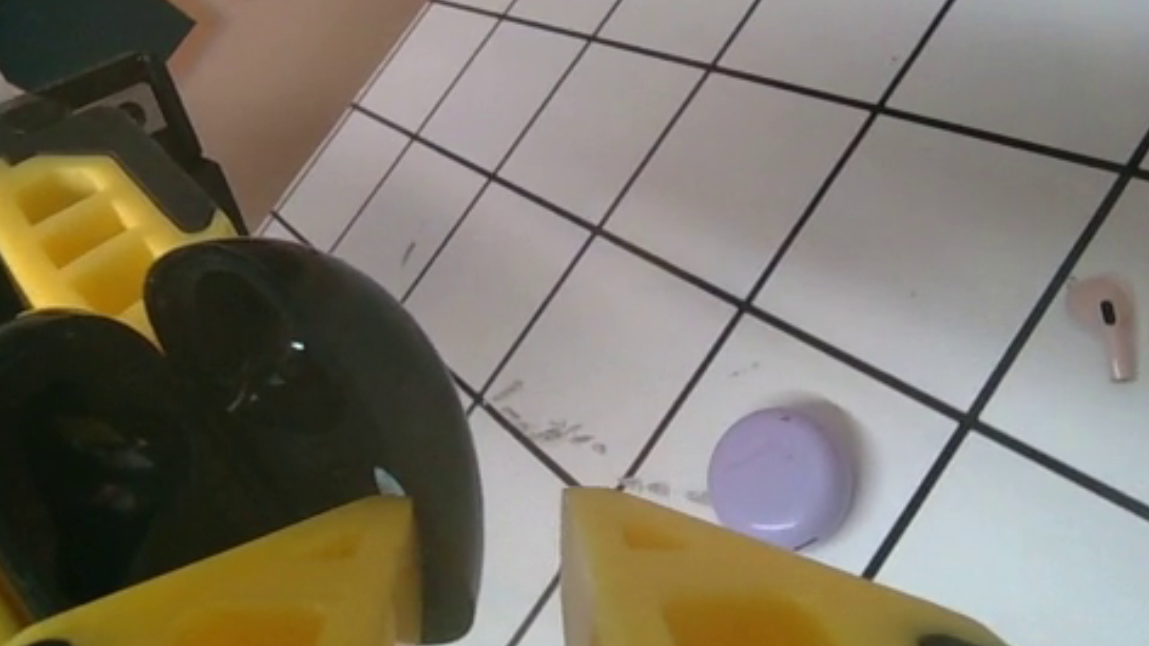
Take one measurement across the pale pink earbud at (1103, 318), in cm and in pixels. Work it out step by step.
Actual size ≈ 3.3 cm
Endpoints: (1095, 276), (1115, 379)
Apparent size = √((1115 − 1095)² + (379 − 276)²) = 105 px
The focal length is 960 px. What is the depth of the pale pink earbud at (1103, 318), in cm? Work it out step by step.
Distance from the camera = focal length × actual size / apparent size = 960 × 3.3 / 105 = 30.2 cm
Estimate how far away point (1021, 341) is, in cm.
31.0
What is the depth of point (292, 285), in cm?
9.3
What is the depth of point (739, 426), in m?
0.340
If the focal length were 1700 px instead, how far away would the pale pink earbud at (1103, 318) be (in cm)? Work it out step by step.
Distance from the camera = focal length × actual size / apparent size = 1700 × 3.3 / 105 = 53.4 cm
